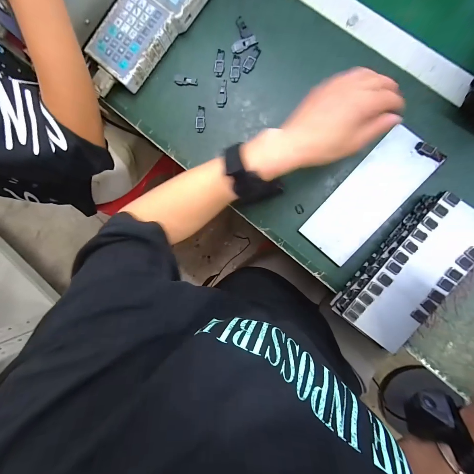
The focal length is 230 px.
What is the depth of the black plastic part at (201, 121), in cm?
37.5
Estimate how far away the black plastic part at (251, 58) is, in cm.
36.1
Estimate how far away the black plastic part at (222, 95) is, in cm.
36.9
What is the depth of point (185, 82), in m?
0.375
